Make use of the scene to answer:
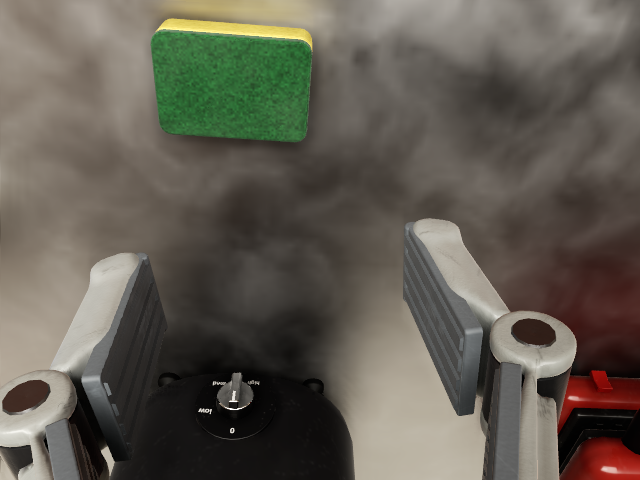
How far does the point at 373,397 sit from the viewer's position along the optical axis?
1.848ft

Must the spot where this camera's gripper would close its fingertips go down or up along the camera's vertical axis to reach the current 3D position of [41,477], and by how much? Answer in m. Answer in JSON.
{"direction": "down", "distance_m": 0.021}

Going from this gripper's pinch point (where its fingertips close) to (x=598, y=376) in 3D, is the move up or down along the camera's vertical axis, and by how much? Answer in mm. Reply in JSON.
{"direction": "down", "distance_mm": 115}

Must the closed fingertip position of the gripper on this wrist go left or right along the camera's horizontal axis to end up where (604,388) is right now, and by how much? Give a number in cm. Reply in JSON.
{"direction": "right", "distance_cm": 27.3}

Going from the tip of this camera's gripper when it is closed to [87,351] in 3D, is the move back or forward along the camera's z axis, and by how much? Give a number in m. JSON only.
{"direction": "back", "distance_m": 0.030}

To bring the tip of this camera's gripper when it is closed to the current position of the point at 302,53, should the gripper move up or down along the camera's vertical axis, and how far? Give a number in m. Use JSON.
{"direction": "up", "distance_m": 0.125}

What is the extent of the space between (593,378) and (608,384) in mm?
13

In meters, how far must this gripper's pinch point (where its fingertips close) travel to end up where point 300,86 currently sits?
0.22

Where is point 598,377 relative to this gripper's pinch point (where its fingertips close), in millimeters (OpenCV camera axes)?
(272, 115, 374)

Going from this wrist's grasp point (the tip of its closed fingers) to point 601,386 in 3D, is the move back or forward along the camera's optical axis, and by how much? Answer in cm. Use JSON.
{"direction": "forward", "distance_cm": 36.6}

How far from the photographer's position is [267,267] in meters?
0.46

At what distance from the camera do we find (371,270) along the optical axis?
46.0 centimetres

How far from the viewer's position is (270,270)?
459 mm

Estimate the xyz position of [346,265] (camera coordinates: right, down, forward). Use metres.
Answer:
(0.022, 0.022, 0.457)

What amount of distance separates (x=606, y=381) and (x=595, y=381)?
0.01 metres

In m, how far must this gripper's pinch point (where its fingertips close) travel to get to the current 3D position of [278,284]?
0.34

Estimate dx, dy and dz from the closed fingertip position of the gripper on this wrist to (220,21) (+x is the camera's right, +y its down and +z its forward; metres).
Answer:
(-0.053, -0.151, 0.203)

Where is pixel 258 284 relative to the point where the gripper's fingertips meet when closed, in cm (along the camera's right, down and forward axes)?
(-4.4, 2.4, 33.3)

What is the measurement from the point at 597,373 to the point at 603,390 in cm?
1.7

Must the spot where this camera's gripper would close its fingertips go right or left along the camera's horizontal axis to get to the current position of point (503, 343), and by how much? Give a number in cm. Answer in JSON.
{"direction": "right", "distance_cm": 4.2}
